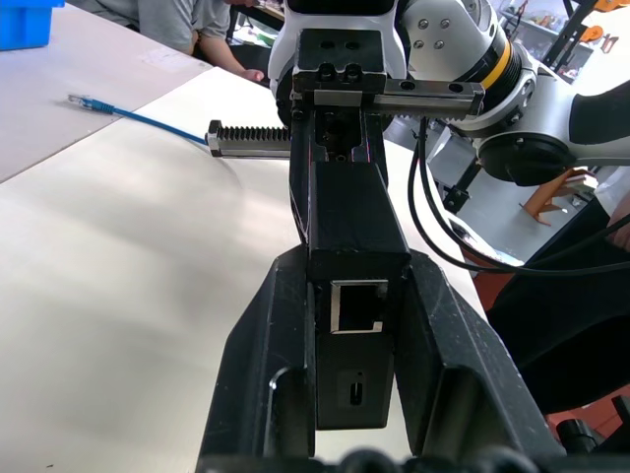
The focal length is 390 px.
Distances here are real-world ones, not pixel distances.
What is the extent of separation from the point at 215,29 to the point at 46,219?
1.009 m

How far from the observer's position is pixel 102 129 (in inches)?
14.42

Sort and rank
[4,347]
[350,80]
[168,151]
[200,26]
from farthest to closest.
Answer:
[200,26], [168,151], [4,347], [350,80]

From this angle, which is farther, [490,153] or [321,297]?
[490,153]

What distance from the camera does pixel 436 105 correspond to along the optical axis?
0.459 ft

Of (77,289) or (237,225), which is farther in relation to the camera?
(237,225)

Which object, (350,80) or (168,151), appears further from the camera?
(168,151)

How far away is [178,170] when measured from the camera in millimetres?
358

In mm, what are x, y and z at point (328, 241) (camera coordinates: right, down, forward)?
(2, 1, 77)

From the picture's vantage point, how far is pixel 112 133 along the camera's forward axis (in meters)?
0.367

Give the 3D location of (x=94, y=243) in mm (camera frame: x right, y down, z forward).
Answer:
(-144, 5, 252)

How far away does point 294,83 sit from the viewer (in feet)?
0.445

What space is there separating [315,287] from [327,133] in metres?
0.084

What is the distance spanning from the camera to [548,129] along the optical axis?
27.8 cm

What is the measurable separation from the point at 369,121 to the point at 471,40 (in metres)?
0.128

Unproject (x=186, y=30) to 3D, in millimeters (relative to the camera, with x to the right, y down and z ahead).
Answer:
(-338, -540, 1011)

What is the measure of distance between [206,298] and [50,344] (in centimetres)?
8.8

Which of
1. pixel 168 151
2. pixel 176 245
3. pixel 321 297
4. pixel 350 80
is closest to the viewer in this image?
pixel 321 297

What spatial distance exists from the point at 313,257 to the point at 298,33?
109 millimetres

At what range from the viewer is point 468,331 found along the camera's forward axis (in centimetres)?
6.5

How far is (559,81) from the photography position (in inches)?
11.21

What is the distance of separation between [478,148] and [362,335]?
0.272 metres

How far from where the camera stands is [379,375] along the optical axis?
8.7 centimetres
